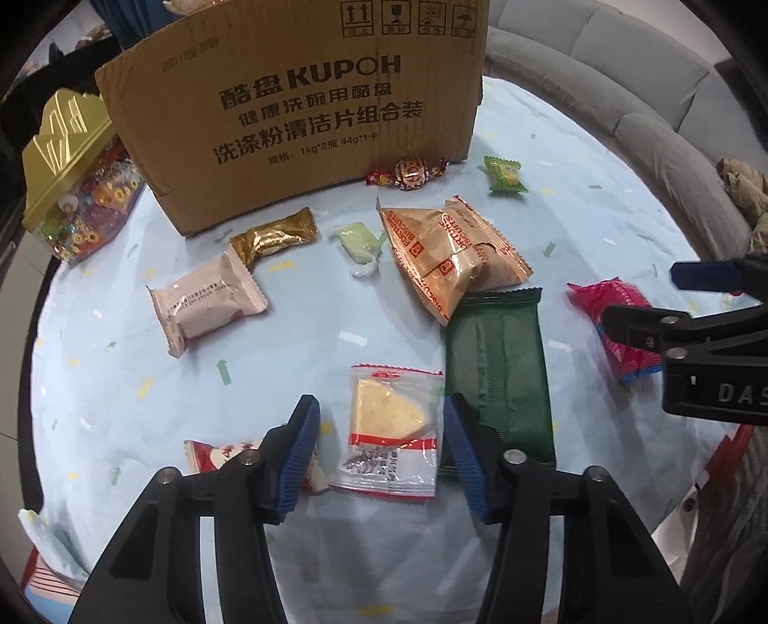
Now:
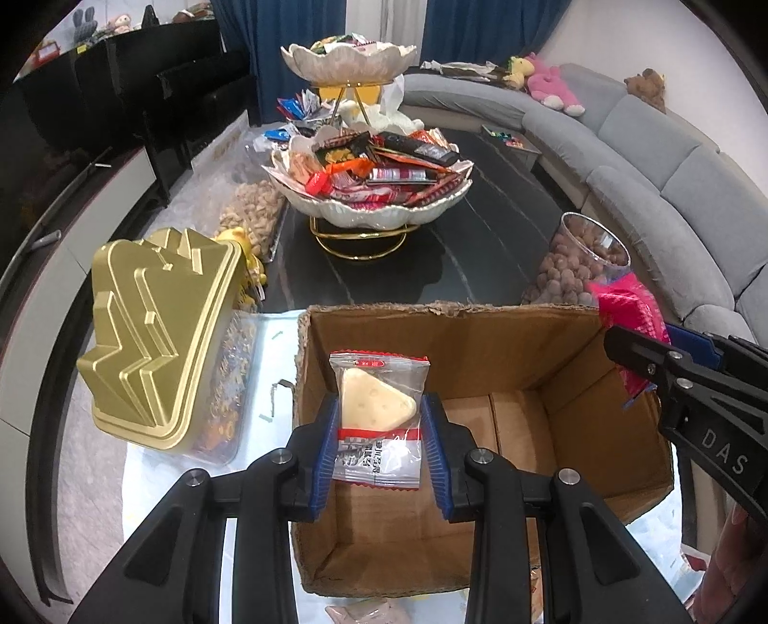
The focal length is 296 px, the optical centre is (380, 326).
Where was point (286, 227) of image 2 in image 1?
hidden
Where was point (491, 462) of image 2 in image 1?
on the gripper
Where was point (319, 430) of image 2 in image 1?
on the gripper
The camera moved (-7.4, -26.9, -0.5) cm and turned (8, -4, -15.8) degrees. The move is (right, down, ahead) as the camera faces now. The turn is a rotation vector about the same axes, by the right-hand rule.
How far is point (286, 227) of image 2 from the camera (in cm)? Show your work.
In image 1: hidden, so can't triangulate
Depth by eye ≈ 43.6 cm
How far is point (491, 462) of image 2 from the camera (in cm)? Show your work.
In image 1: it moves with the camera, so can't triangulate
Depth by eye ≈ 7.1 cm
